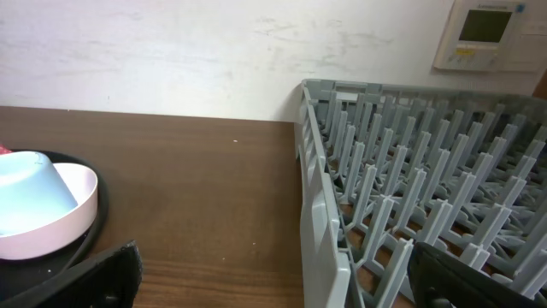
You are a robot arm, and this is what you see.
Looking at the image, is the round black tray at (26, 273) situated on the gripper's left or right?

Looks like left.

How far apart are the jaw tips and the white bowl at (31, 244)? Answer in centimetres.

roughly 28.5 cm

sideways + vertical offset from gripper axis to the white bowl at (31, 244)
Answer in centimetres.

The in-plane displacement from the gripper axis to the white bowl at (31, 244) amounts to 22.8 cm left and 11.5 cm down.

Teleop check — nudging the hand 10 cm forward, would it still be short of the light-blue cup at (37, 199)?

Yep.

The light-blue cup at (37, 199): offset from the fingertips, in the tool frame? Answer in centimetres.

The hand-frame displacement from the fingertips to the light-blue cup at (37, 199) is 22.7 cm left, 8.0 cm down and 14.9 cm forward.

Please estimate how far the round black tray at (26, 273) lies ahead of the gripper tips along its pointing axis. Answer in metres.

The round black tray at (26, 273) is 0.120 m ahead.

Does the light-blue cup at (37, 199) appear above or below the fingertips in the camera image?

The light-blue cup at (37, 199) appears above the fingertips in the camera image.

